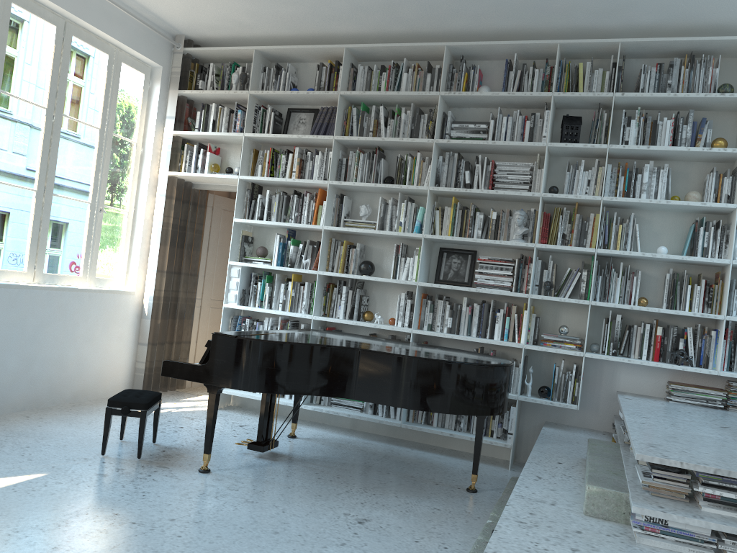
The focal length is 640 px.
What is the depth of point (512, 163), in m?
4.885
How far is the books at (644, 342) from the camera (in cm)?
453.4
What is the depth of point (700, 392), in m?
4.401
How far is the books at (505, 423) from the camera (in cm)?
481.2
